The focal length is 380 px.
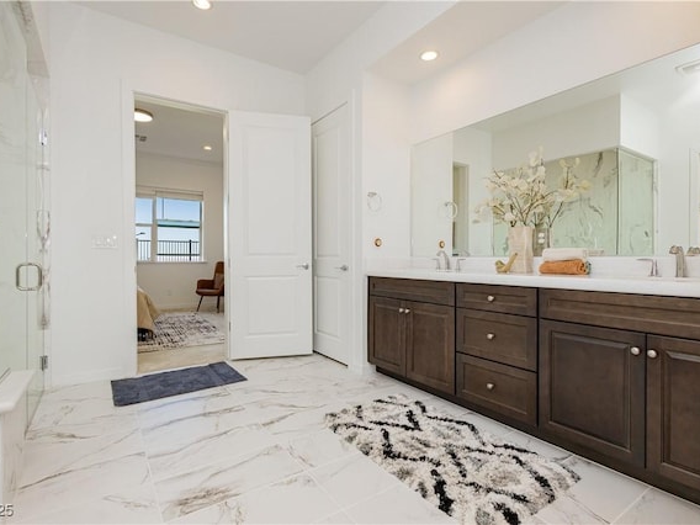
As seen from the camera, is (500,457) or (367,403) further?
(367,403)

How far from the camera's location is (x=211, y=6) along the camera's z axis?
2777 millimetres

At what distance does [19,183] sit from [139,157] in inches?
192

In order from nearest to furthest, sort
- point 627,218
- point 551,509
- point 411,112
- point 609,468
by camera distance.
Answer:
point 551,509 < point 609,468 < point 627,218 < point 411,112

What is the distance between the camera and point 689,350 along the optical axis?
4.54 feet

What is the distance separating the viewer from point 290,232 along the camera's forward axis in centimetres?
351

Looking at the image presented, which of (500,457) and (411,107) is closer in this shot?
(500,457)

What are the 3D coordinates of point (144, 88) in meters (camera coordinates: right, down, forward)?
(-1.67, -1.42, 3.01)

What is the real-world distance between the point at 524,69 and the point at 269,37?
205 centimetres

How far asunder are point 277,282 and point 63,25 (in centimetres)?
253

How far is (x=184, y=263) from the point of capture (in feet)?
22.0

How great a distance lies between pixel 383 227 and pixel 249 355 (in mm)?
1659

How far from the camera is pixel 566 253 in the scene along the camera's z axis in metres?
2.22

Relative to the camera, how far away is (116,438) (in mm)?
1896

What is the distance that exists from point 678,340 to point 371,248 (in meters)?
2.01

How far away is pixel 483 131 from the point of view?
2.78 metres

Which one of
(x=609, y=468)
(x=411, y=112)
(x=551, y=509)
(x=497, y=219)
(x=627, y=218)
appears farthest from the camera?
(x=411, y=112)

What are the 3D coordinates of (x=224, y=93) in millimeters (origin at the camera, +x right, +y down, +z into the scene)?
(-1149, -1550, 3406)

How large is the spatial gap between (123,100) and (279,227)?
1578 mm

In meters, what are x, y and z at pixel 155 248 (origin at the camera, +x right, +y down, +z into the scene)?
(-3.44, -0.25, 6.55)

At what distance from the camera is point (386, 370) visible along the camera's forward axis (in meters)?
2.91

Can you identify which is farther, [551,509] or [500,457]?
[500,457]

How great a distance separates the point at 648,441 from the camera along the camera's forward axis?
1.47 meters
